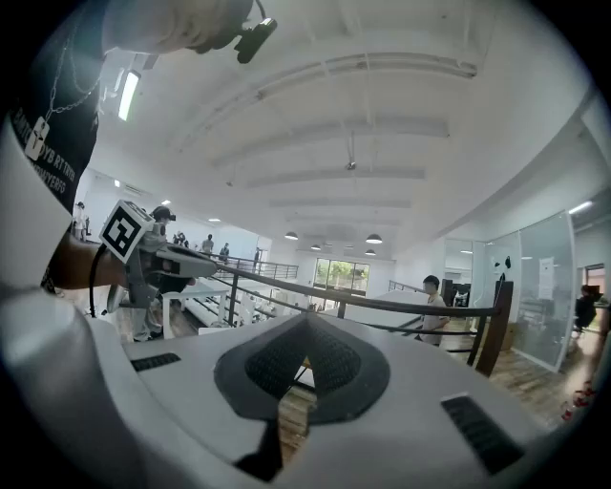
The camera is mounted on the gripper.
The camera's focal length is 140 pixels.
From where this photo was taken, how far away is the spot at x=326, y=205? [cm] Around 551.1 cm.
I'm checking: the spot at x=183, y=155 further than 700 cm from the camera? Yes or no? no
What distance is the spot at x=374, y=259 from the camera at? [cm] It's 691.7 cm away.
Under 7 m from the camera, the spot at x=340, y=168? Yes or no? yes
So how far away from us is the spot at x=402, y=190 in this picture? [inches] About 149.5 in from the camera.
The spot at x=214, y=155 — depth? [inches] Its depth is about 133.4 in.
